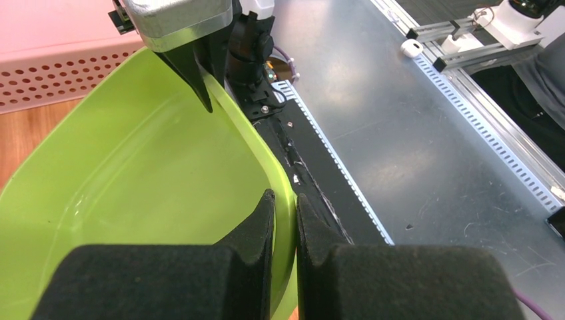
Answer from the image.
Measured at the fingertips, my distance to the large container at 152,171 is 14.1 cm.
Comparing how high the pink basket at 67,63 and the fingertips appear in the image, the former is higher.
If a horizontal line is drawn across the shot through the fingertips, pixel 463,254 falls below it.
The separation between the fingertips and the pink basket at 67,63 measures 41.1 cm.
